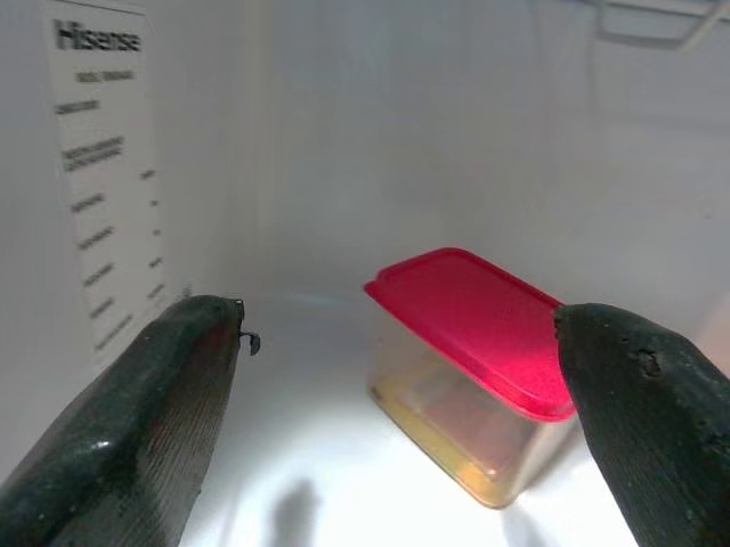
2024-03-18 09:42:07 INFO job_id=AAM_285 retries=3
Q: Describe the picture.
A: A clear plastic container with a red lid sits on a white surface inside a white Hisense appliance, between two dark gripper fingers.
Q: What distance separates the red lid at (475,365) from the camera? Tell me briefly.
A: 16.1 cm, roughly.
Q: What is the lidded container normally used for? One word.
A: Storage
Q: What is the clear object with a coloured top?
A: A plastic food container
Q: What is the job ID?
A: AAM_285
